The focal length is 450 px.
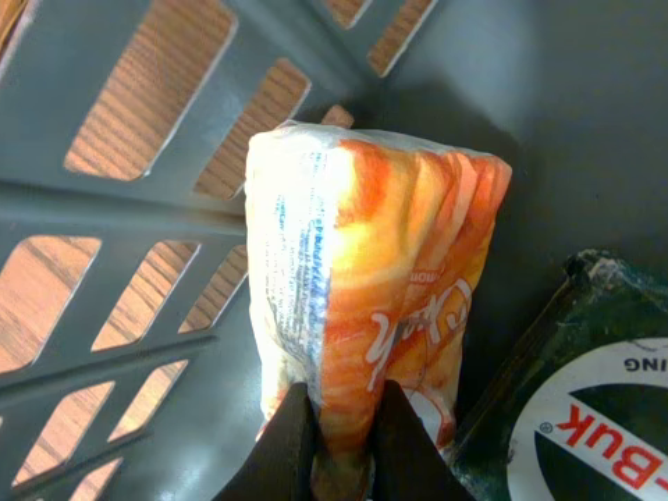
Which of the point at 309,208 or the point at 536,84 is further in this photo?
the point at 536,84

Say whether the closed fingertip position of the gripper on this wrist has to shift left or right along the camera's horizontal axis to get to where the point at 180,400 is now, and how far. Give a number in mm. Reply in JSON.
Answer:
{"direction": "left", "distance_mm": 43}

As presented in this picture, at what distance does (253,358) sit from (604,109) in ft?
0.347

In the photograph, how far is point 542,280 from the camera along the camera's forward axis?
0.107 metres

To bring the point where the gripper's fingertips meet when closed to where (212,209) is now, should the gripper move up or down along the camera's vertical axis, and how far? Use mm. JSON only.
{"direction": "up", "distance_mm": 41}

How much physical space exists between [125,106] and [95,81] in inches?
4.88

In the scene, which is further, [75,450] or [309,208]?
[75,450]

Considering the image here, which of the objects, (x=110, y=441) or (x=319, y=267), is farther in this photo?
(x=110, y=441)

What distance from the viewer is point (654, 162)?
0.099 meters

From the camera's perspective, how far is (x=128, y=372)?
9.6 centimetres

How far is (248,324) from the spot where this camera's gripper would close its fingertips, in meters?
0.037

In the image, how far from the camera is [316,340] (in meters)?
0.068

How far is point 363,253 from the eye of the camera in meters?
0.062

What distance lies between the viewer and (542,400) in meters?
0.087

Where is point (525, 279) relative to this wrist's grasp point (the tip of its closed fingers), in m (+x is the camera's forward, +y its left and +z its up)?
(0.013, -0.046, 0.027)

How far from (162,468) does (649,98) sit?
162 mm

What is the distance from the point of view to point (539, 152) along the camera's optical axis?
0.105 m

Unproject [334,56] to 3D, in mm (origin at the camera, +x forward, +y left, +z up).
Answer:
(80, 0, 34)

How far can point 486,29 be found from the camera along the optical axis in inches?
4.08

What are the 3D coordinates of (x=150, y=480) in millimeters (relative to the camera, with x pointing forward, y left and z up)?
(138, 56, -71)

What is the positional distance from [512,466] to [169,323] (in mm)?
77

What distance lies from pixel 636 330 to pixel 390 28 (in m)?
0.076

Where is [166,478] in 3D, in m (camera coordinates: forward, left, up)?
(0.138, 0.052, -0.070)

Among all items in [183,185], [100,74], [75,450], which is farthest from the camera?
[75,450]

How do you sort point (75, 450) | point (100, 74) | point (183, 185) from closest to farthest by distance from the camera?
point (100, 74), point (183, 185), point (75, 450)

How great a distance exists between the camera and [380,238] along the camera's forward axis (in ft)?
0.203

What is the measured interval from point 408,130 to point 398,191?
0.055 meters
